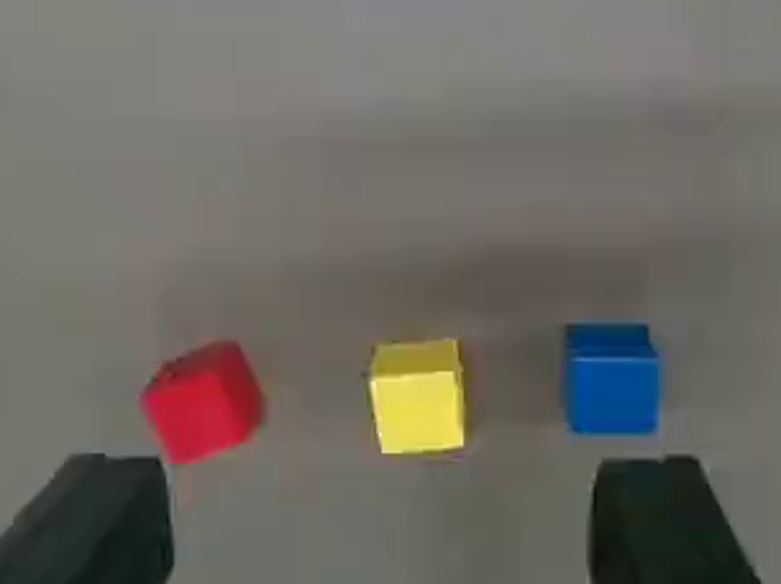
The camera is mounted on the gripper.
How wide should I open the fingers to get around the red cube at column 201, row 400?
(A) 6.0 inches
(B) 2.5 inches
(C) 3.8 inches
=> B
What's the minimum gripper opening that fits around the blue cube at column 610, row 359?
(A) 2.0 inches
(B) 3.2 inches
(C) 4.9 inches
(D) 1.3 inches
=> A
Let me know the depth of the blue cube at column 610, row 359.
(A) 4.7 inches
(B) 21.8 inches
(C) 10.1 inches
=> B
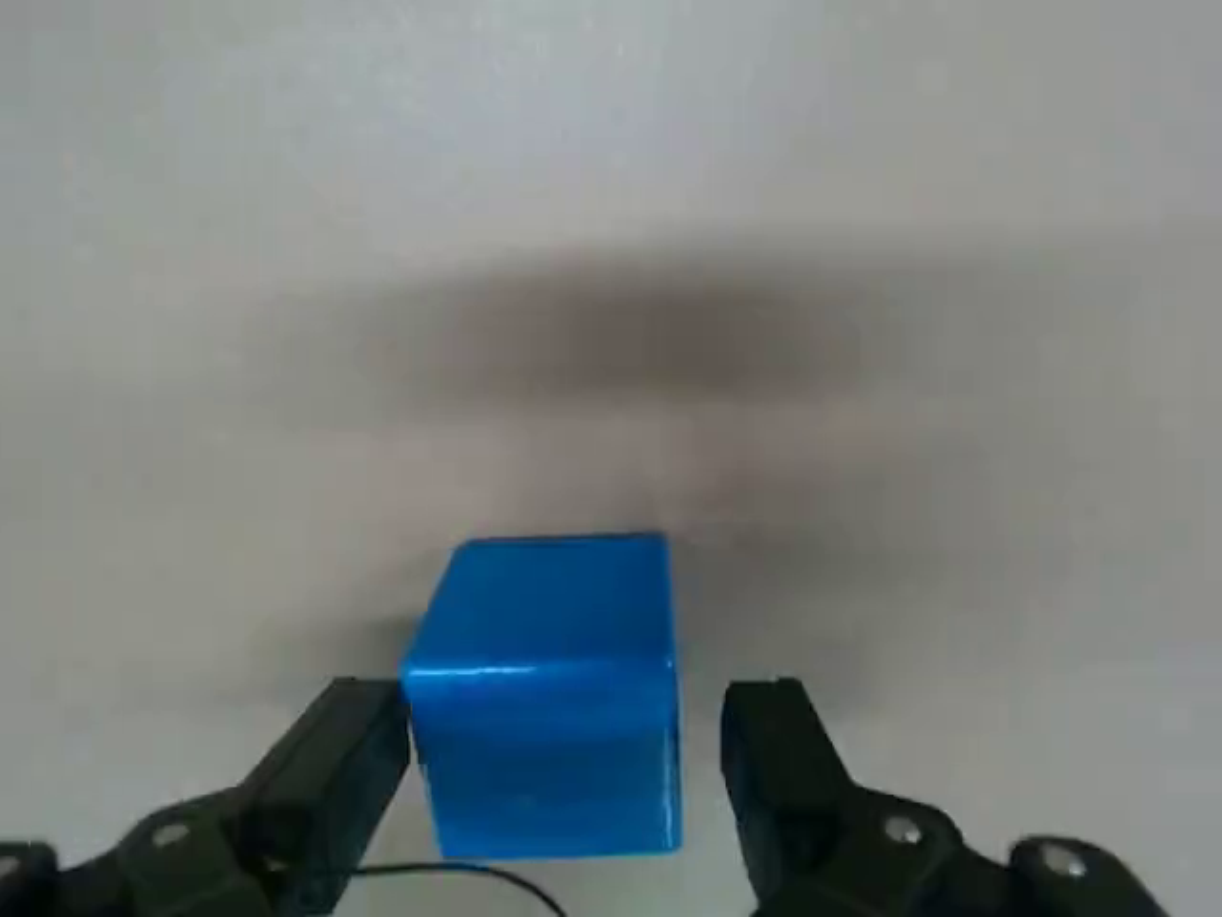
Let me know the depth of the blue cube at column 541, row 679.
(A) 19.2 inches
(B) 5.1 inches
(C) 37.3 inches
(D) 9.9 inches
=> B
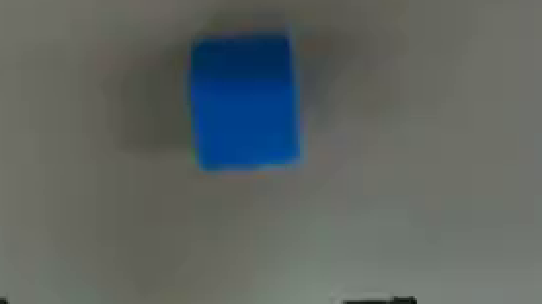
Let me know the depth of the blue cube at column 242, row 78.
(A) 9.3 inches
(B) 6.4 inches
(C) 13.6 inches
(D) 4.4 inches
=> C
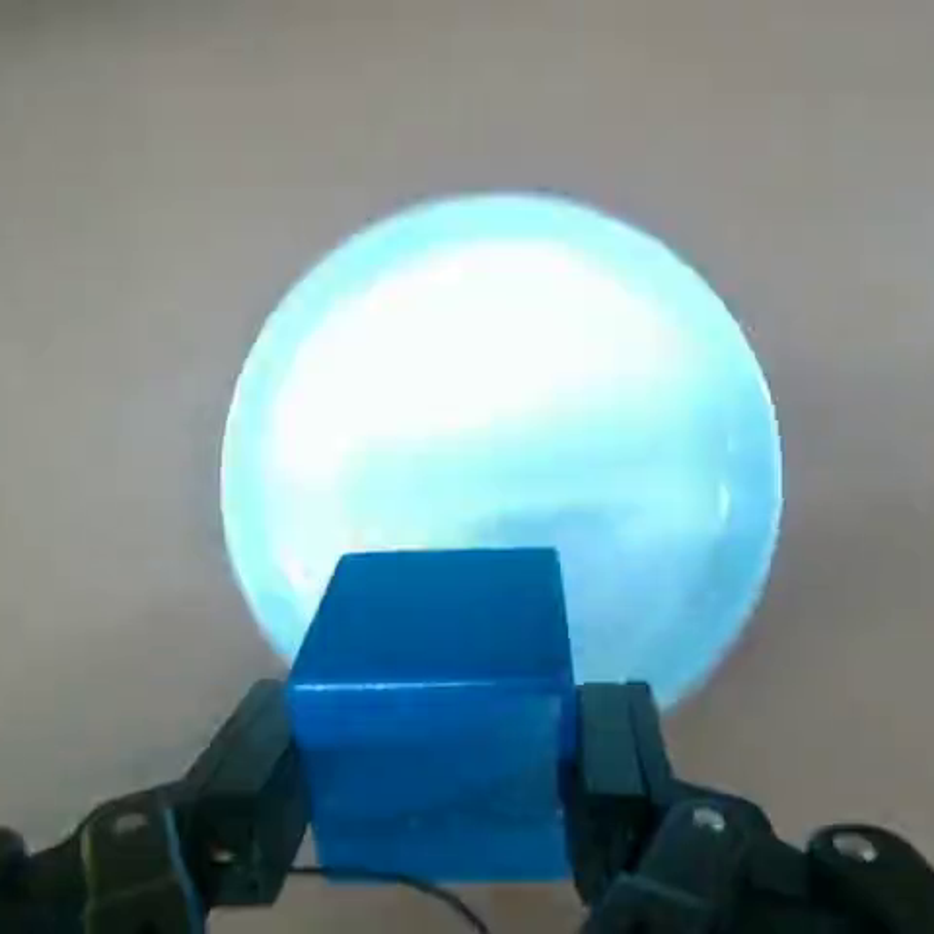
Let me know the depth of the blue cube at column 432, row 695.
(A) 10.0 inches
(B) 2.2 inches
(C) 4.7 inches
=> C
